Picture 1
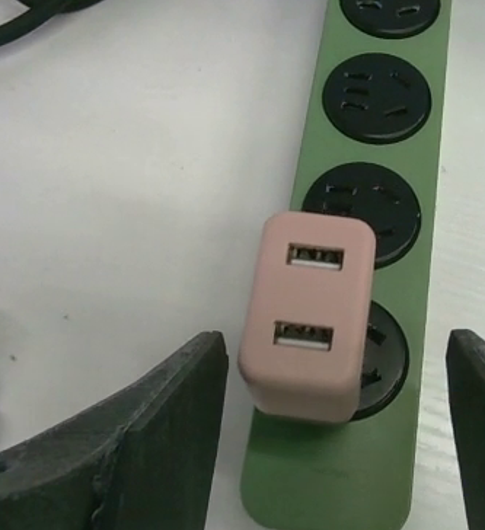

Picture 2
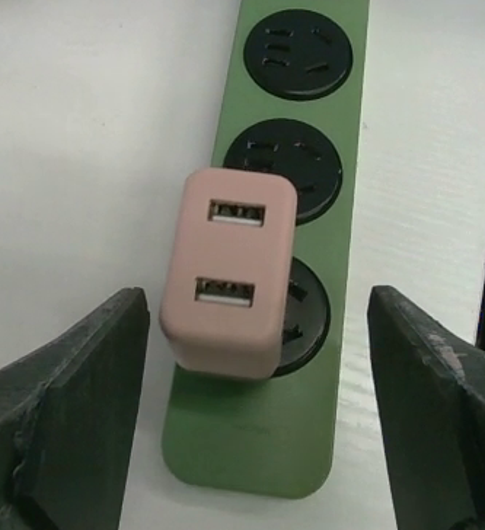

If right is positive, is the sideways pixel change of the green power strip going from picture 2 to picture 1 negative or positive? Positive
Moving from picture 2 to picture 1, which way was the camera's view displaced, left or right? Left
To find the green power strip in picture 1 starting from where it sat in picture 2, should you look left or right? Right
